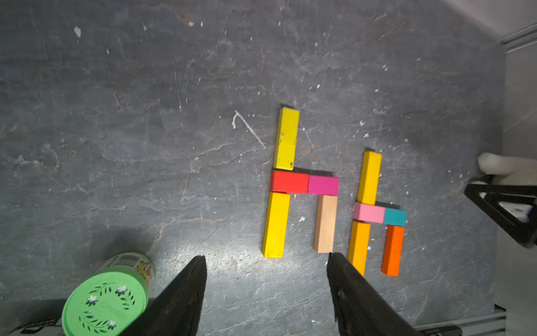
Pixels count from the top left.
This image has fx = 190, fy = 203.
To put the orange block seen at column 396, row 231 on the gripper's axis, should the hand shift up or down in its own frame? Down.
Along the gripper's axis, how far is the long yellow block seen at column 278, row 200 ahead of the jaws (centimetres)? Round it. Around 16 centimetres.
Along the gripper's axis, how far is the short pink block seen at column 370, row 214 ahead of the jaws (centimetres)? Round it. Around 20 centimetres.
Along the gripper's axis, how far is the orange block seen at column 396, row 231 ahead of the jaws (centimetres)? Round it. Around 20 centimetres.
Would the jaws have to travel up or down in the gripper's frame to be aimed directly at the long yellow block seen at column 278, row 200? Down.
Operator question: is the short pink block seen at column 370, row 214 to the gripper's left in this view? No.
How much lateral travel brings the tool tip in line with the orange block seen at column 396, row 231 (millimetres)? Right: 248 millimetres.
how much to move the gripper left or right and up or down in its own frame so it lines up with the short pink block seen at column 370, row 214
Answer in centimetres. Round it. Right: 18 centimetres, then down: 14 centimetres.
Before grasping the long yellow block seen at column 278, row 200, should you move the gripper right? Yes.
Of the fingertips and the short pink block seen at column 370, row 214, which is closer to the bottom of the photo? The fingertips.
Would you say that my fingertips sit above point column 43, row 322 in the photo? Yes.
